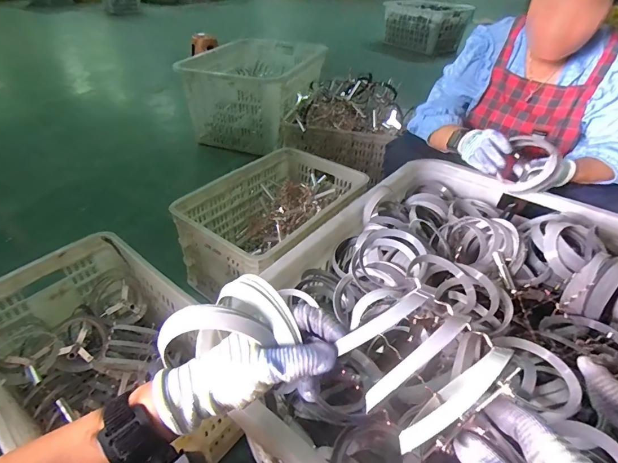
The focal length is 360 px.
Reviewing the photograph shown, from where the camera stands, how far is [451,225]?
75.1cm

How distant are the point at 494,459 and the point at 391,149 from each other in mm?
916

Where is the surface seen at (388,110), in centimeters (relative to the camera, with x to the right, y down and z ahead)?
(32.8, -50.9, 154.9)

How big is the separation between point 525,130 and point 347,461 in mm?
935

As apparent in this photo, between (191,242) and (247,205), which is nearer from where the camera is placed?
(191,242)

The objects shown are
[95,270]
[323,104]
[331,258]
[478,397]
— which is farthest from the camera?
[323,104]

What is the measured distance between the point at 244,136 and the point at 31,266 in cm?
122.2

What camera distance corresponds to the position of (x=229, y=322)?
291 millimetres

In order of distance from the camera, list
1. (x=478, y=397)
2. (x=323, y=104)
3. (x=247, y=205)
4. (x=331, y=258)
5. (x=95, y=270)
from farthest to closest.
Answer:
(x=323, y=104)
(x=247, y=205)
(x=95, y=270)
(x=331, y=258)
(x=478, y=397)

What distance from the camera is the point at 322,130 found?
150.2 cm

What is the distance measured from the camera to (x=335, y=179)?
1.210m

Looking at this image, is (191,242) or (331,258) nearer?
(331,258)

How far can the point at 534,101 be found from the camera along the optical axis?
3.239ft

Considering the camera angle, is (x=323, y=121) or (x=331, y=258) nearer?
(x=331, y=258)

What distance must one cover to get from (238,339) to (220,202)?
0.874 metres

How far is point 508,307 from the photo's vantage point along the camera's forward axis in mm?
584

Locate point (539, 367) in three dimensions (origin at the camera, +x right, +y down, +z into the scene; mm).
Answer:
(321, 191, 533)

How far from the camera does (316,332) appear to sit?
303 mm

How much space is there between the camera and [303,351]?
281 mm

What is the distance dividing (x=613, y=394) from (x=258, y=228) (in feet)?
3.369

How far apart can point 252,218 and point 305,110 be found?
21.15 inches

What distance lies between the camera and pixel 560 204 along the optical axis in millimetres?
847

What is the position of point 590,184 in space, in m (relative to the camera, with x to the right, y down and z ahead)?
(0.659, -0.111, 0.904)
